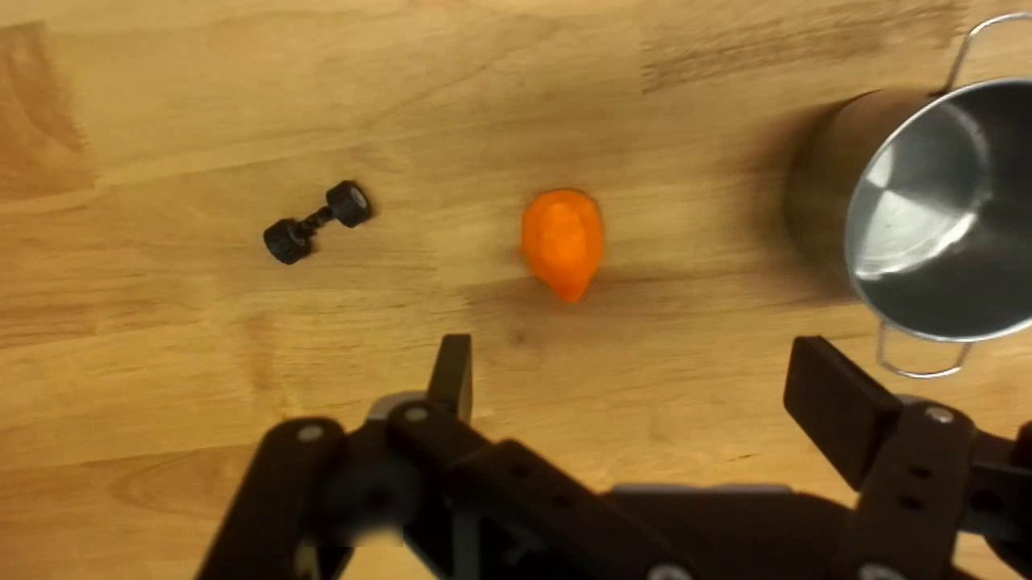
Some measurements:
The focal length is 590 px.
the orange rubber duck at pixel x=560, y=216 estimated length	5.1 centimetres
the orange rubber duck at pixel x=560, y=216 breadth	3.6 centimetres
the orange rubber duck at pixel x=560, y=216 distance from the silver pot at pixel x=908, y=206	16.1 centimetres
